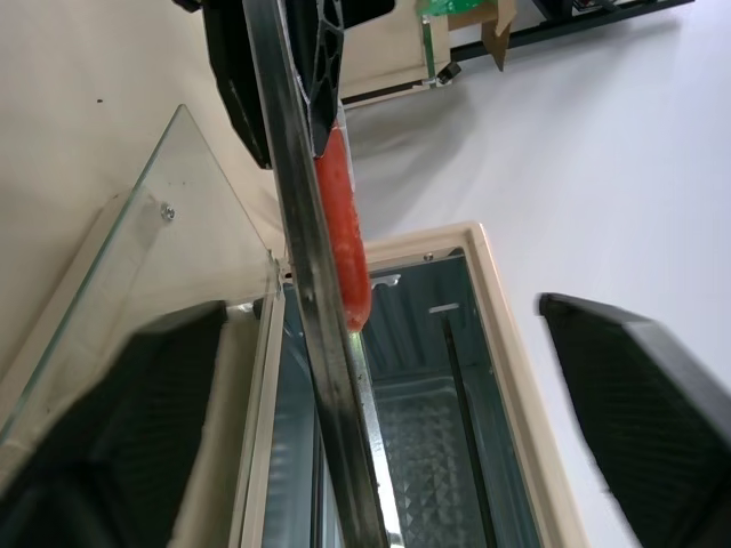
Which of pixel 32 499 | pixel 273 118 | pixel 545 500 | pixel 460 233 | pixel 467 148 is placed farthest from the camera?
pixel 467 148

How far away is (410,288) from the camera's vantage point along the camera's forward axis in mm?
381

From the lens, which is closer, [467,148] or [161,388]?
[161,388]

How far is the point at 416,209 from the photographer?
900 mm

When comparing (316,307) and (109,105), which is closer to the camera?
(316,307)

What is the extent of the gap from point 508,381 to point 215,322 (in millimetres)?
209

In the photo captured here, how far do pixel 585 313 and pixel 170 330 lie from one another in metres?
0.073

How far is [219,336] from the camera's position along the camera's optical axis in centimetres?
9.3

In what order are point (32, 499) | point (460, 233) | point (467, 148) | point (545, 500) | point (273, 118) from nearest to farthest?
point (32, 499) → point (273, 118) → point (545, 500) → point (460, 233) → point (467, 148)

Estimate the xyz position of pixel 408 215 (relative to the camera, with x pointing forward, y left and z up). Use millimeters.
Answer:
(897, -96, 115)

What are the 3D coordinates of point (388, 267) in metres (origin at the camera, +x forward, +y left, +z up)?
(0.369, -0.024, 0.005)

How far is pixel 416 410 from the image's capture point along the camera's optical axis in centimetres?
44.9

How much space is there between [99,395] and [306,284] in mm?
38

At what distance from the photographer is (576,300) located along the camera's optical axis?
3.54 inches

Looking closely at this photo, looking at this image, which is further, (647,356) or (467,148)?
(467,148)

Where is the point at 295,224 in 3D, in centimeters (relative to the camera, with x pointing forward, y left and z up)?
(8.4, 1.2, 0.9)

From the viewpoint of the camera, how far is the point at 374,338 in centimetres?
43.2

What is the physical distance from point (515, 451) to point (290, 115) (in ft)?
0.738

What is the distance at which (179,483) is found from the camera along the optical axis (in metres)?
0.075

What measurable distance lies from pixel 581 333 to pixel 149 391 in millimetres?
74

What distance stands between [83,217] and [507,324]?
23.7cm

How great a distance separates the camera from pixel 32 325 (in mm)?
169

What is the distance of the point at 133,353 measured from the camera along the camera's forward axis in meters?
0.071
